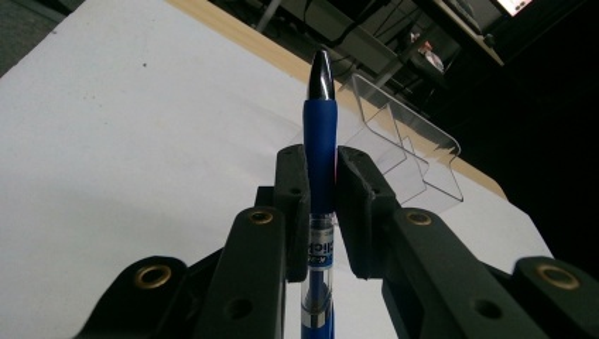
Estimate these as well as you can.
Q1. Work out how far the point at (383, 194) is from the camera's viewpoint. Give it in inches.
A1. 3.2

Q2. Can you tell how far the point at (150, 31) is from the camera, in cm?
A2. 27.3

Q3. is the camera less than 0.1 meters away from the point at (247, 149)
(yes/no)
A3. no

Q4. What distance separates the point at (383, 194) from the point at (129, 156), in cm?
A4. 17.7

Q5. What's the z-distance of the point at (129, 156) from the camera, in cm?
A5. 19.7

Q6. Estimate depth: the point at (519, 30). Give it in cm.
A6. 193.0

